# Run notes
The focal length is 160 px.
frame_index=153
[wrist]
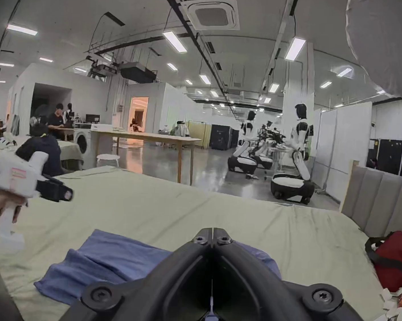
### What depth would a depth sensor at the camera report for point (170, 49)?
6.89 m.

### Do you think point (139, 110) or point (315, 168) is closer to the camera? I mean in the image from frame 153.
Point (315, 168), I think.

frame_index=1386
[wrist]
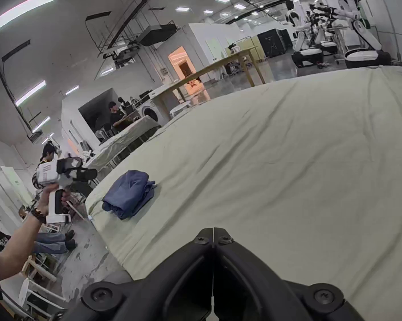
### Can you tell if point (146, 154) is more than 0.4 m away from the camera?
yes

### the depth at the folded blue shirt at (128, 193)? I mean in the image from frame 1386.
0.44 m.

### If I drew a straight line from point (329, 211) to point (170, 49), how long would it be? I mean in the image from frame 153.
8.90 m or so.

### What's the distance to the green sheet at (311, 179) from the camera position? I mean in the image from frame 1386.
The camera is 0.24 m from the green sheet at (311, 179).

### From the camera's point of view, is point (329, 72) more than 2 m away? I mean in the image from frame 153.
yes

